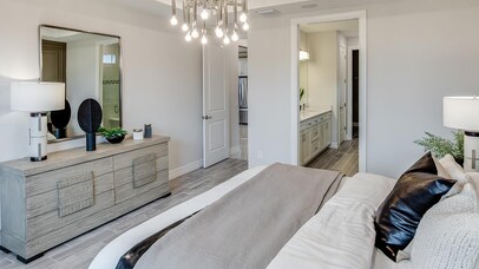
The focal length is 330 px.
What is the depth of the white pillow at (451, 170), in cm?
175.3
